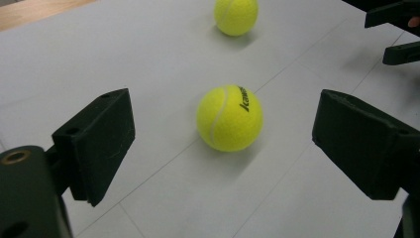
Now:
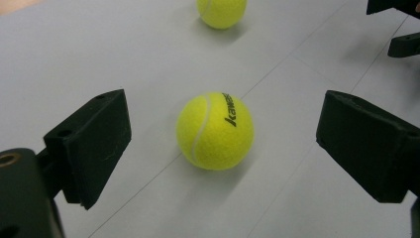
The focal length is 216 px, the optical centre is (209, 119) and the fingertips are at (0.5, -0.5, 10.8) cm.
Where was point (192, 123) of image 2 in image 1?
[212, 107]
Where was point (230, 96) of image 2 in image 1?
[244, 88]
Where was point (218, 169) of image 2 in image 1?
[231, 150]
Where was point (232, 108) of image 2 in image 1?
[245, 97]
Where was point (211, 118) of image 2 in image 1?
[228, 103]
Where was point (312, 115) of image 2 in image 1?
[313, 113]
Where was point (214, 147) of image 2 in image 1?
[230, 127]
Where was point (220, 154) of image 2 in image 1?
[234, 134]
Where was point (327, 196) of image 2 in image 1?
[326, 182]
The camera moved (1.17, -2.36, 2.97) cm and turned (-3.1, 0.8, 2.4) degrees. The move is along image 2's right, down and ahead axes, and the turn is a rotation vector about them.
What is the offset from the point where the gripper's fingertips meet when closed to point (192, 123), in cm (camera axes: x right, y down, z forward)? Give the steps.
Match in image 1: (212, 107)
Lens distortion: small
With the camera's turn undone = (212, 107) rotated by (3.1, -0.8, -2.4) degrees = (208, 95)
Parallax in y = 95 - 123 = -28 px
Pixels from centre = 95 - 119 = -24 px
Depth = (focal length · move down - pixels from centre · move ahead) / parallax = (216 · (-2.36) - (-24) · 2.97) / (-28) = (-509.76 - (-71.28)) / (-28) = -438.48 / (-28) = 15.7 cm
Right of the camera = (x - centre x) · depth / focal length = (192 - 209) · 15.7 / 216 = -1.2 cm
Down from the camera = (y - centre y) · depth / focal length = (123 - 119) · 15.7 / 216 = 0.3 cm
Offset = (right, down, depth) - fingertips = (-1.2, 0.3, 15.7) - (0.5, -0.5, 10.8) = (-1.7, 0.8, 4.9) cm
Between the fingers? no
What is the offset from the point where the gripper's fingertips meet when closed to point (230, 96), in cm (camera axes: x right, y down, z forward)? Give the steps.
Match in image 1: (244, 88)
Lens distortion: small
With the camera's turn undone = (244, 88) rotated by (3.1, -0.8, -2.4) degrees = (240, 75)
Parallax in y = 75 - 96 = -21 px
Pixels from centre = 75 - 119 = -44 px
Depth = (focal length · move down - pixels from centre · move ahead) / parallax = (216 · (-2.36) - (-44) · 2.97) / (-21) = (-509.76 - (-130.68)) / (-21) = -379.08 / (-21) = 18.1 cm
Right of the camera = (x - centre x) · depth / focal length = (230 - 209) · 18.1 / 216 = 1.8 cm
Down from the camera = (y - centre y) · depth / focal length = (96 - 119) · 18.1 / 216 = -1.9 cm
Offset = (right, down, depth) - fingertips = (1.8, -1.9, 18.1) - (0.5, -0.5, 10.8) = (1.3, -1.4, 7.3) cm
Between the fingers? no
